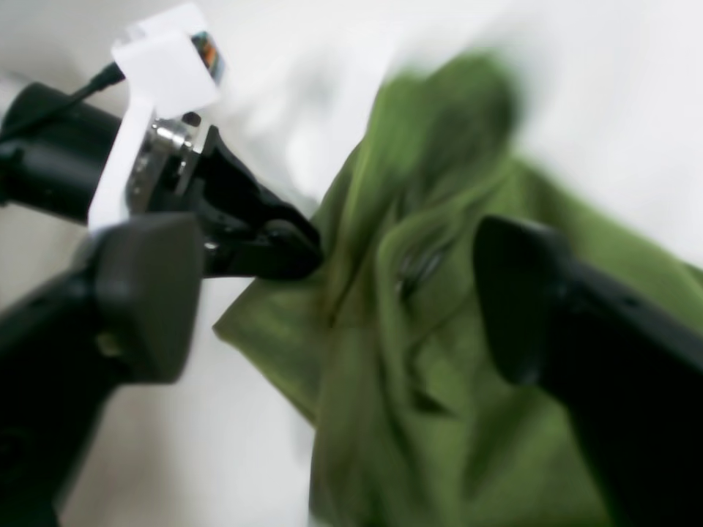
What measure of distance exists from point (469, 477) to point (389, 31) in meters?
0.294

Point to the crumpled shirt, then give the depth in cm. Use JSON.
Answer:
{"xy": [420, 366], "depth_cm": 21.3}

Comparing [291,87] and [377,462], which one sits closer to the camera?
[377,462]

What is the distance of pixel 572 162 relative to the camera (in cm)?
23.6

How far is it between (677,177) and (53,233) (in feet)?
1.415

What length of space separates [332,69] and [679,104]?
0.217 metres

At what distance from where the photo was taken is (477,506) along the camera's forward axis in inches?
7.62

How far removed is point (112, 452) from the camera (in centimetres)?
24.8

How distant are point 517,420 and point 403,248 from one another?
0.336 ft

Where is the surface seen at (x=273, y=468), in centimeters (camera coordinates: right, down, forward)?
(-4.4, 11.5, 22.2)

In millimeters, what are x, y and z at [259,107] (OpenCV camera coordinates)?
(-71, -120, 305)

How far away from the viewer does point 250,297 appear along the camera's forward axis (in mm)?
250

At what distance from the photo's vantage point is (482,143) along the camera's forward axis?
0.248m

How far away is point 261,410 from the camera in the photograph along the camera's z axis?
23.4cm

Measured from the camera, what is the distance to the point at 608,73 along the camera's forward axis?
247mm

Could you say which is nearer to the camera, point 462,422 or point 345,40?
point 462,422

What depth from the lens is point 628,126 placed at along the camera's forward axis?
23.4cm
